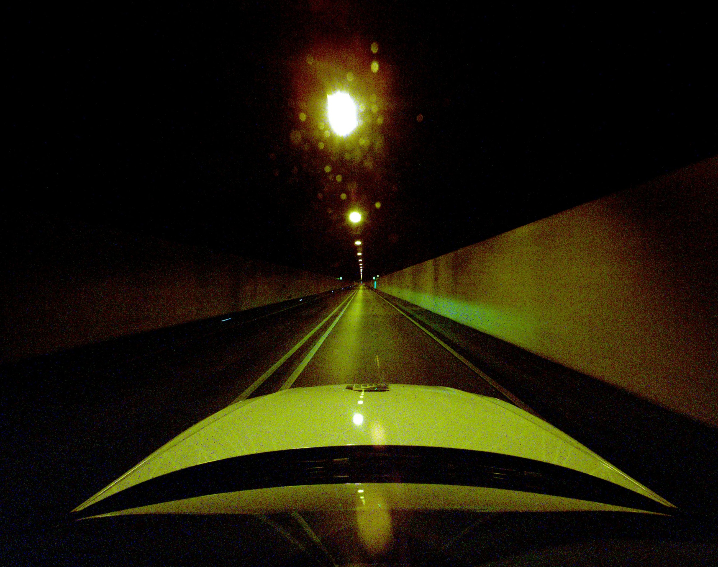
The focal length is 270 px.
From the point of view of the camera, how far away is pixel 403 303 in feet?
57.7

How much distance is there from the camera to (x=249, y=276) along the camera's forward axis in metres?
14.4

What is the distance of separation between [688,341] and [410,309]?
1133cm

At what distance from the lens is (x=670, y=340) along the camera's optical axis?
9.69 feet

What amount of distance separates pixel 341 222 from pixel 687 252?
13.2 metres

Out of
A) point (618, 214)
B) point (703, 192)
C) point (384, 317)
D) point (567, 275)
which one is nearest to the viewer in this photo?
point (703, 192)

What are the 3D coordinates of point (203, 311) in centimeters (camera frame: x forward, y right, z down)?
(1020, -608, 113)

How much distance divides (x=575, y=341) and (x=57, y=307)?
9.57 m

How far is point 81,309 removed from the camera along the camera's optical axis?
583 cm

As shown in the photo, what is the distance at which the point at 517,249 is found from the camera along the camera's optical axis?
6014 mm

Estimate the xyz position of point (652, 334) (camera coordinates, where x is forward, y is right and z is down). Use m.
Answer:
(3.13, 3.37, 0.60)

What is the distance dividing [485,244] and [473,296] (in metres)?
1.68

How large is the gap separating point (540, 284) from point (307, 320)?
863 cm

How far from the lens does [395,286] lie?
28779 mm

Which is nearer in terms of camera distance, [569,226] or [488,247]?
[569,226]

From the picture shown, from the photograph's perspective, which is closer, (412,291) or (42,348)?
(42,348)

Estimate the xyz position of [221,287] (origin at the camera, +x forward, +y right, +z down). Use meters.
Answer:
(11.60, -6.15, 0.24)

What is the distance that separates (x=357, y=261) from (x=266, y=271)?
26396 millimetres

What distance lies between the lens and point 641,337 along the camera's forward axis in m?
3.27

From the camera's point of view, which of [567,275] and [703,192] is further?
[567,275]

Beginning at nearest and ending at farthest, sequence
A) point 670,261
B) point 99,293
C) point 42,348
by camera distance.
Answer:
point 670,261
point 42,348
point 99,293

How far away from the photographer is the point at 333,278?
55.7 meters

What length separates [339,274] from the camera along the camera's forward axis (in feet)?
233
